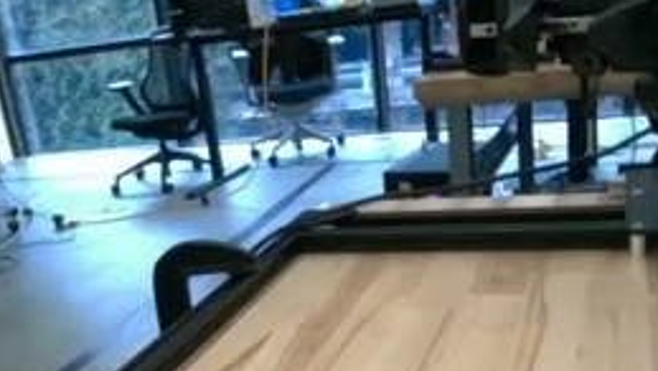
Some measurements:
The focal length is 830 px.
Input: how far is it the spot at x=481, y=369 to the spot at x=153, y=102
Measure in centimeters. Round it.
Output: 463 cm
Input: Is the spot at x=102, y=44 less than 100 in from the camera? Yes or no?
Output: no
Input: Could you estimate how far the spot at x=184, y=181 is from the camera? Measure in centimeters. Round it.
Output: 509 cm
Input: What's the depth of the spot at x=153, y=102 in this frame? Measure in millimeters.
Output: 4973 mm
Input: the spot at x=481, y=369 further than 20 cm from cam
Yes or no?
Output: yes
